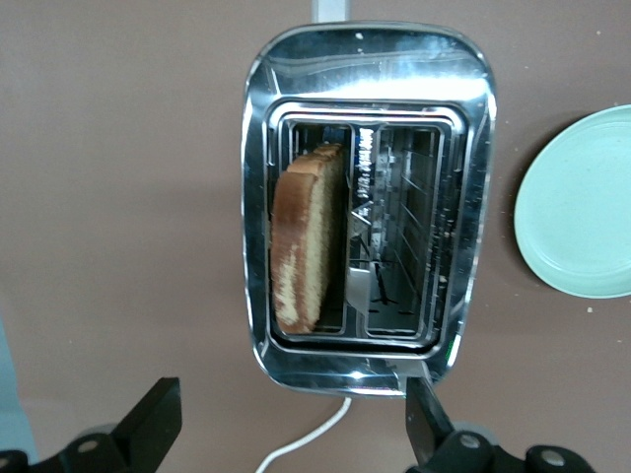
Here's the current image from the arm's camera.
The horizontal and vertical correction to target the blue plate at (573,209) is 27.9 cm to the right and 7.4 cm up.
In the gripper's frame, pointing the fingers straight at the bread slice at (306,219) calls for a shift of 0.4 cm to the right and 7.0 cm up.
